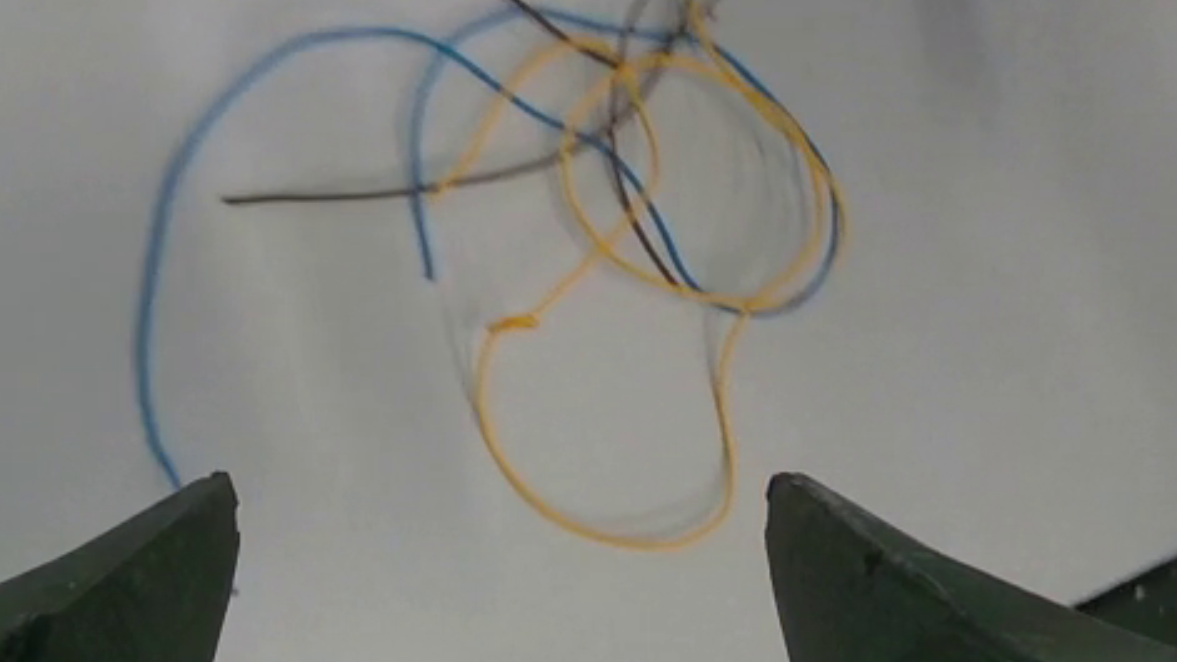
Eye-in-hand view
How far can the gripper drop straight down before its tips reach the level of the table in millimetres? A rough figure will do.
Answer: The tips are 145 mm up.
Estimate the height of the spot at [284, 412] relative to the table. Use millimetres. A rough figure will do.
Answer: Its height is 0 mm.
